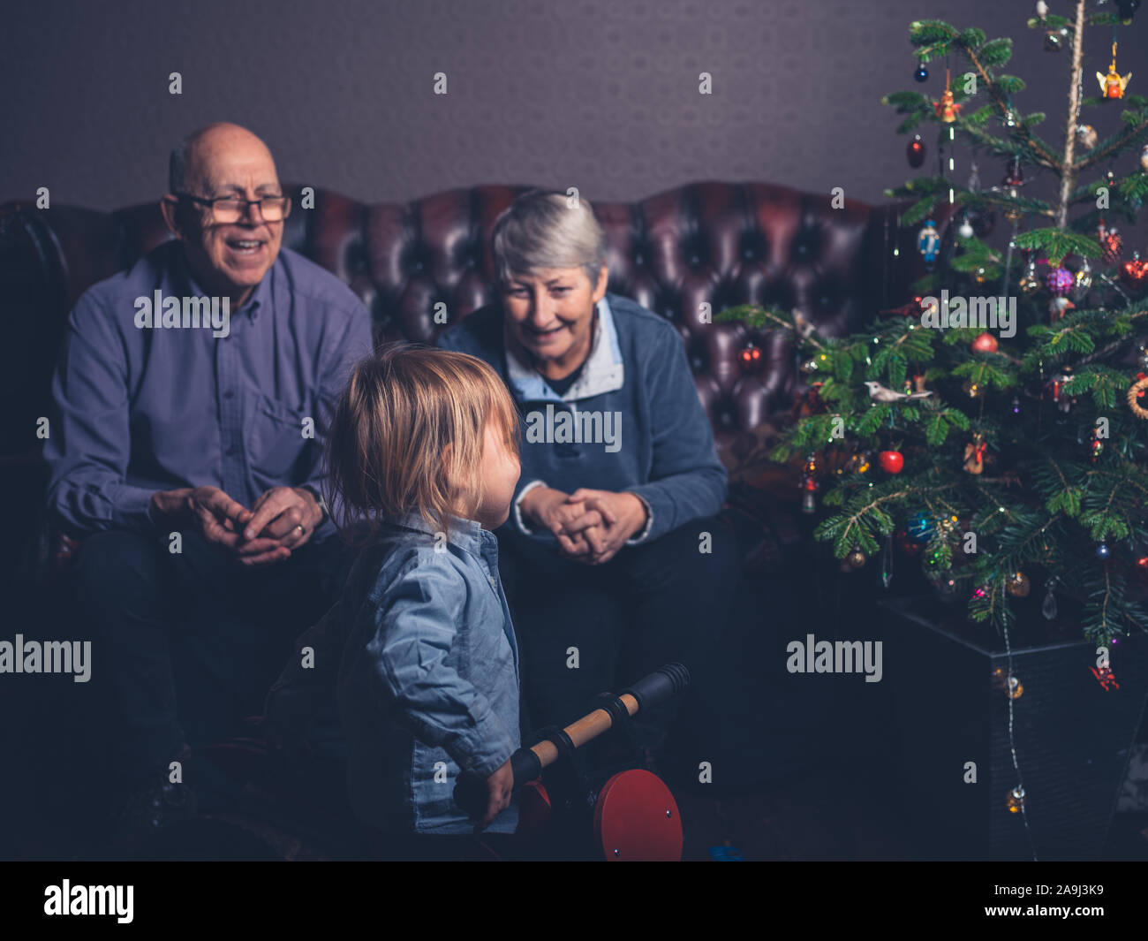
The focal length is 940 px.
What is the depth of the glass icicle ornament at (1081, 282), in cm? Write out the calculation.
Edges: (1083, 257), (1078, 300)
Real size ≈ 8.4 cm
Size in the image = sqrt((1083 - 1078)^2 + (300 - 257)^2) = 43 px
Depth = focal length * real size / size in the image = 940 * 8.4 / 43 = 183.6 cm
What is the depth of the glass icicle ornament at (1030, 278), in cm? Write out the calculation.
Edges: (1028, 259), (1035, 291)
Real size ≈ 6.6 cm
Size in the image = sqrt((1035 - 1028)^2 + (291 - 259)^2) = 33 px
Depth = focal length * real size / size in the image = 940 * 6.6 / 33 = 188.0 cm
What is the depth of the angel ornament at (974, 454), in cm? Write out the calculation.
Edges: (976, 433), (971, 474)
Real size ≈ 7.9 cm
Size in the image = sqrt((976 - 971)^2 + (474 - 433)^2) = 41 px
Depth = focal length * real size / size in the image = 940 * 7.9 / 41 = 181.1 cm
